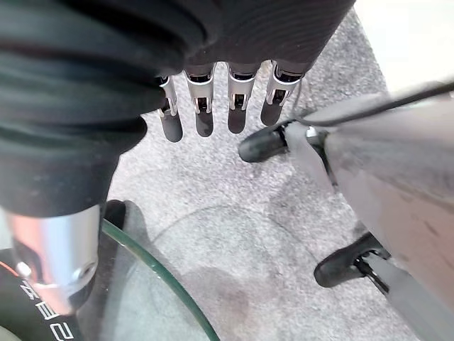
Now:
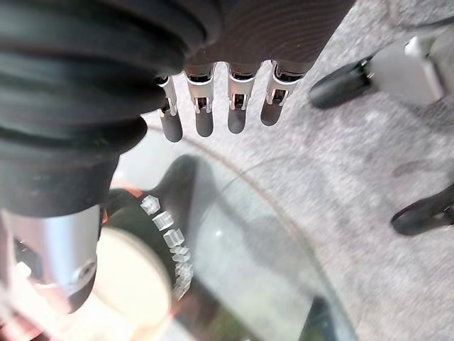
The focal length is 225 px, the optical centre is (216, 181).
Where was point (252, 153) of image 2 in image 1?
[186, 201]
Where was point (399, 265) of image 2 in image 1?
[324, 316]
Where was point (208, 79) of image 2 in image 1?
on the gripper
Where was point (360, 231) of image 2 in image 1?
[289, 282]
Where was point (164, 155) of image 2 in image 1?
hidden
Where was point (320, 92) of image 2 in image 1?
[249, 147]
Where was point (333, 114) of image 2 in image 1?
[261, 167]
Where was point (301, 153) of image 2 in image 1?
[234, 202]
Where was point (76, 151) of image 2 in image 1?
on the gripper
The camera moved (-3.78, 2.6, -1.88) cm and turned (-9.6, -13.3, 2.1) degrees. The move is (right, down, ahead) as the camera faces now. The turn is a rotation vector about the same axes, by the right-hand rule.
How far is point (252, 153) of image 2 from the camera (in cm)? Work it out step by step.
In image 1: (186, 201)
Lens distortion: small
With the camera's turn undone = (186, 201) rotated by (9.6, 13.3, -2.1) degrees = (239, 163)
Shift in x = 239 − 252 = -13 px
Pixels from centre = 239 − 216 = 23 px
Depth = (focal length × move right − pixels from centre × move ahead) ÷ shift = (225 × (-3.78) − 23 × (-1.88)) ÷ (-13) = (-850.5 − (-43.24)) ÷ (-13) = -807.26 ÷ (-13) = 62.1 cm
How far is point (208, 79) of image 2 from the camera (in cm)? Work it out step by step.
In image 1: it moves with the camera, so can't triangulate
Estimated depth ≈ 13.1 cm
